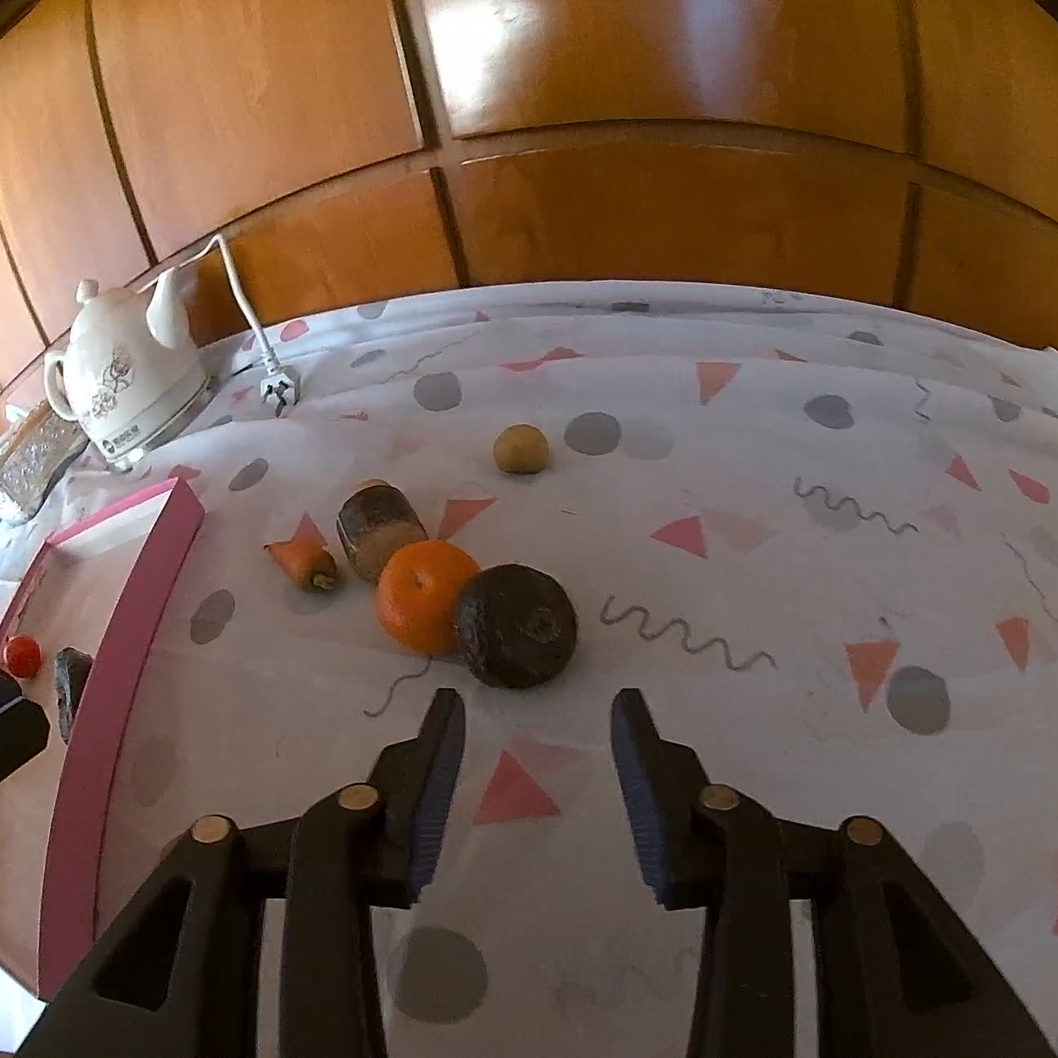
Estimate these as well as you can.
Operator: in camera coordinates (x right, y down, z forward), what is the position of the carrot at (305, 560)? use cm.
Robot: (-9.7, -0.3, 19.8)
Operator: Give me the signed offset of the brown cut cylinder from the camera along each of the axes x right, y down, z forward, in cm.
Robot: (-6.2, -1.9, 19.1)
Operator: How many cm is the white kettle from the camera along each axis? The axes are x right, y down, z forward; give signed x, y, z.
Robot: (-36.3, -17.4, 31.4)
